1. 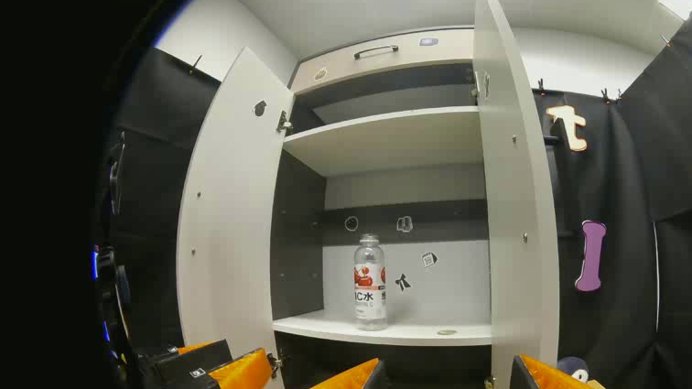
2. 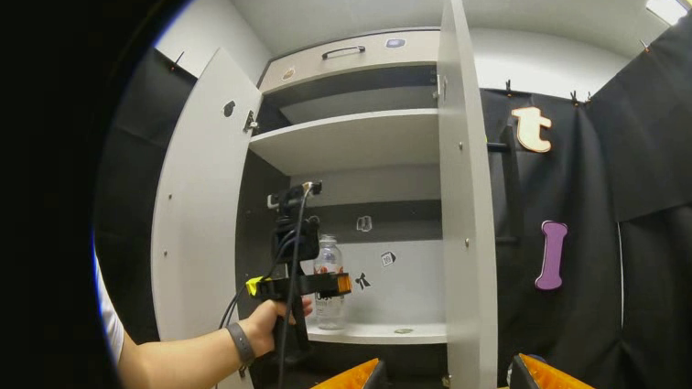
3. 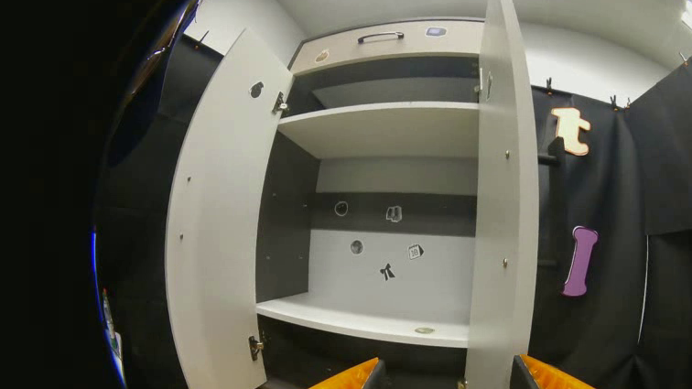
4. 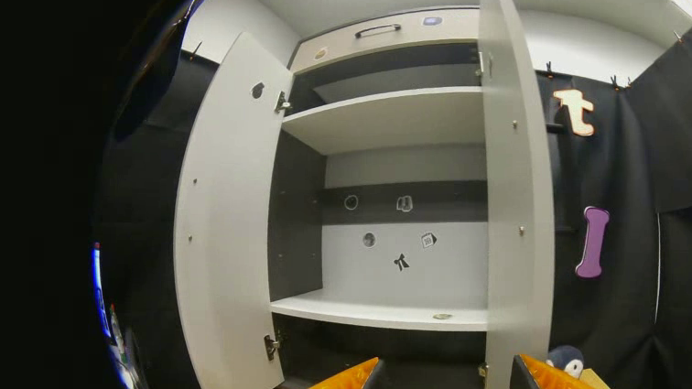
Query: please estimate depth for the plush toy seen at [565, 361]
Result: Maybe 0.372 m.
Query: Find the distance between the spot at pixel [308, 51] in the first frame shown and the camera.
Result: It's roughly 0.876 m from the lens.
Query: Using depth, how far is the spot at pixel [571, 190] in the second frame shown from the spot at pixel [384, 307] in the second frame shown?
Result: Roughly 1.003 m in a straight line.
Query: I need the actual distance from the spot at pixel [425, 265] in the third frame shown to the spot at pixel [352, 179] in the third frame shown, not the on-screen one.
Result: Best guess: 0.386 m.
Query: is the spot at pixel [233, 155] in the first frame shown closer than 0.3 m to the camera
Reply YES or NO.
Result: NO.
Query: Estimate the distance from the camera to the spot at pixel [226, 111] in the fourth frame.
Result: The camera is 0.610 m from the spot at pixel [226, 111] in the fourth frame.
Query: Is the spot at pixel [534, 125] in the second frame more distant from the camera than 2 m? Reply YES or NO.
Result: NO.
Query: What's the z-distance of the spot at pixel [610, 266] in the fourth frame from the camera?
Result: About 0.749 m.
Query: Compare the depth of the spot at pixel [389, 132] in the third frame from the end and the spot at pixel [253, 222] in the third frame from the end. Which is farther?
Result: Farther: the spot at pixel [253, 222] in the third frame from the end
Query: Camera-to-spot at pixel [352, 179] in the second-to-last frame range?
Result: About 0.946 m from the camera.
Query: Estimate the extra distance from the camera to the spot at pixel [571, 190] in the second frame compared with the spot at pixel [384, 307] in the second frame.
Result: Around 0.237 m deeper.
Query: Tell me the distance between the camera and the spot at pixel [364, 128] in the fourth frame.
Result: Maybe 0.763 m.
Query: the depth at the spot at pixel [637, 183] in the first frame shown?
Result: It's roughly 0.805 m from the lens.
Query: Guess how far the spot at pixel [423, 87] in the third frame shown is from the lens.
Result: 0.730 m from the camera.
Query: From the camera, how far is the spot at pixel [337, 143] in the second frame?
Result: About 0.753 m from the camera.
